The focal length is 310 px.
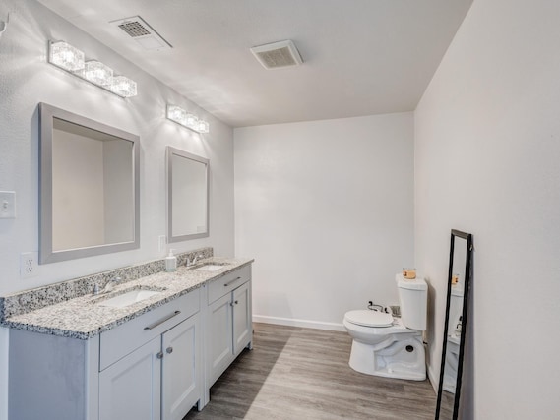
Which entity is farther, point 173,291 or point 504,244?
point 173,291

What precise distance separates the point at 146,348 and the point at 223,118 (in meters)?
2.57

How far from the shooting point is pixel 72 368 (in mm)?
1241

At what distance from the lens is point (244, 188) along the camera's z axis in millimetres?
3851

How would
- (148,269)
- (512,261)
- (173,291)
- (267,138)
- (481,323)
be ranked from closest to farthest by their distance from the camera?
(512,261) < (481,323) < (173,291) < (148,269) < (267,138)

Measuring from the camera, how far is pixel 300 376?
2532 mm

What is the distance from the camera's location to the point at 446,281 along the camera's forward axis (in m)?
2.10

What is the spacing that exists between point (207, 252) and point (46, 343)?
1.84 m

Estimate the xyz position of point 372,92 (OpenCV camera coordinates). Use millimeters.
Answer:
(825, -1047, 2792)

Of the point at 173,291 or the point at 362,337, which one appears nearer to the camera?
the point at 173,291

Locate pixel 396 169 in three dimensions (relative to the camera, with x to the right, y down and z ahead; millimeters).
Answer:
(1244, -433, 3355)

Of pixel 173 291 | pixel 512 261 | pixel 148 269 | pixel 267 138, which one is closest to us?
pixel 512 261

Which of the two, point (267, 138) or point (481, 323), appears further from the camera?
point (267, 138)

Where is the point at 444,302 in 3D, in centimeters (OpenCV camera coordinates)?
(113, 63, 215)

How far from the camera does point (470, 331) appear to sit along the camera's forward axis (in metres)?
1.60

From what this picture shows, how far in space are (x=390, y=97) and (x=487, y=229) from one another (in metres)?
1.86

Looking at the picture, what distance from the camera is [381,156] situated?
11.2ft

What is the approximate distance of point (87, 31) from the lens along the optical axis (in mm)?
1796

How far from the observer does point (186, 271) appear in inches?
94.9

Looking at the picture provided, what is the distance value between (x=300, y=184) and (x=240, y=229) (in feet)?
3.07

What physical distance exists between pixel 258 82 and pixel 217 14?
0.87 meters

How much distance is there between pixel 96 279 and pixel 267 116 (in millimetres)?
2351

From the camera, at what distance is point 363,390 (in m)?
2.37
